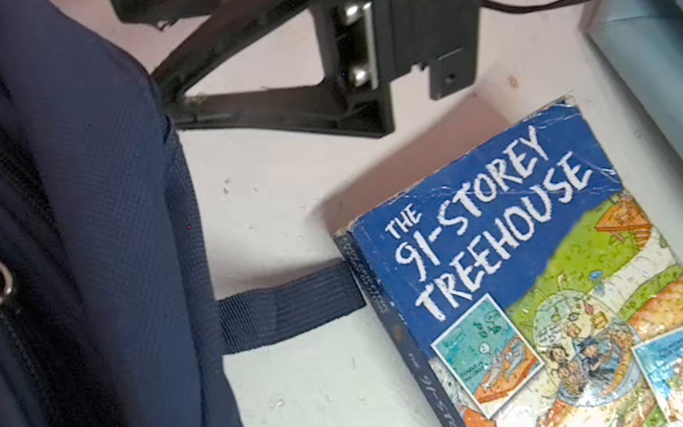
Q1. Estimate the distance that separates the spot at pixel (533,33) and the spot at pixel (457,265). (in cm)
A1. 16.6

Q2. What is the distance between the camera and the spot at pixel (533,33) (cm)?
A2. 38.9

Q3. Can you estimate how far the spot at pixel (496,353) is from the spot at pixel (457,304) (cm)?
A3. 2.6

Q4. Find the depth of the spot at pixel (457,304). (in cm)
A4. 29.3

Q5. Which is closer to where the photo was taken from, the spot at pixel (534,198) or the spot at pixel (647,82)?
A5. spot at pixel (534,198)

